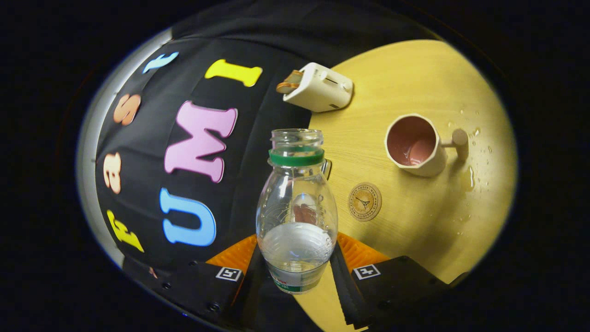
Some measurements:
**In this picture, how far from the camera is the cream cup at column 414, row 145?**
20.9 centimeters

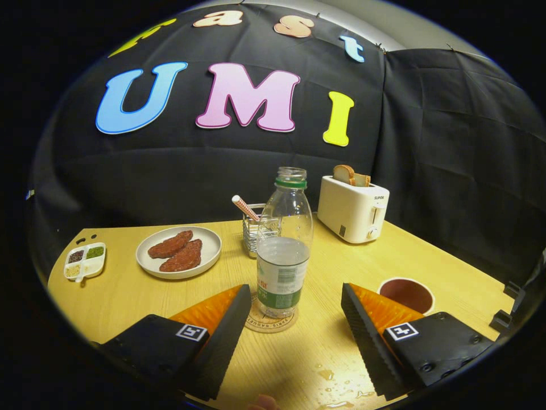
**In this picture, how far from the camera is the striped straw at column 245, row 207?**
32.4 centimeters

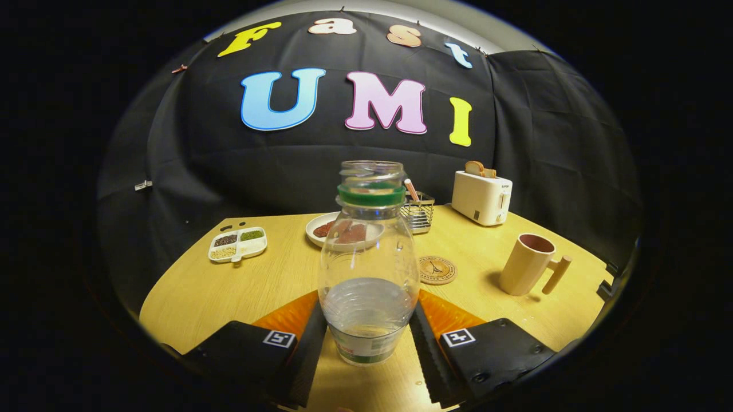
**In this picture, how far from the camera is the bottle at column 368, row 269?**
8.7 centimeters

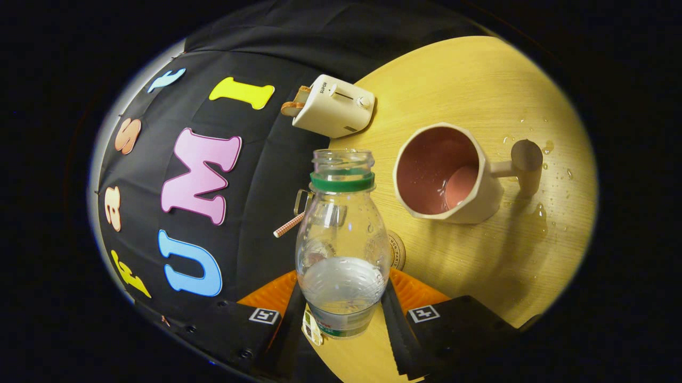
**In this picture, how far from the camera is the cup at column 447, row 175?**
18.6 centimeters

